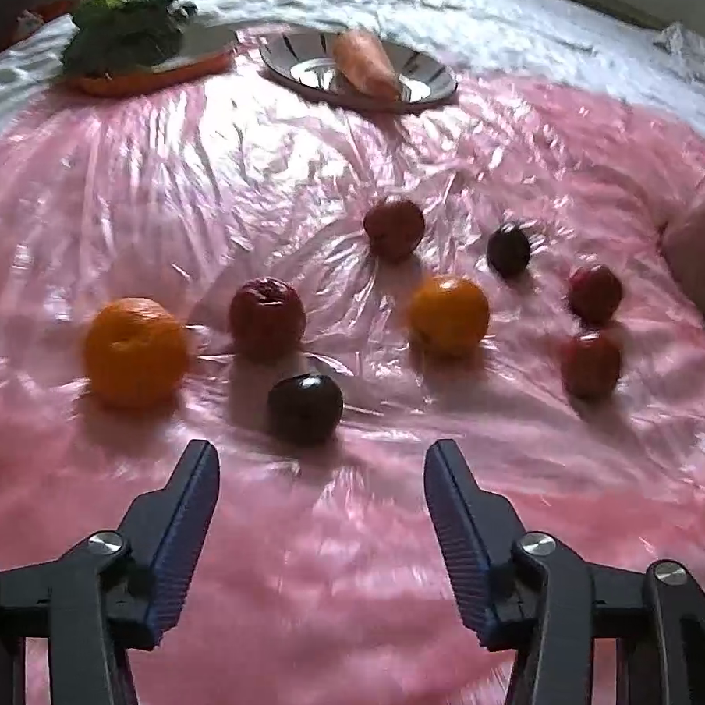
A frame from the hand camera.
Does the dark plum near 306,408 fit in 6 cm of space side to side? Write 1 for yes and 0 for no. 1
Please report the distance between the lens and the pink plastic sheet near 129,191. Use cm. 25.0 cm
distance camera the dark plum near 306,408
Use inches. 7.0 in
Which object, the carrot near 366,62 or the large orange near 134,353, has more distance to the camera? The carrot
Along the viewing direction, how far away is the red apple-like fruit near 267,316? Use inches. 7.6 in
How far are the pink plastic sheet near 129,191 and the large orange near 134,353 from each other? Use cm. 12.3 cm
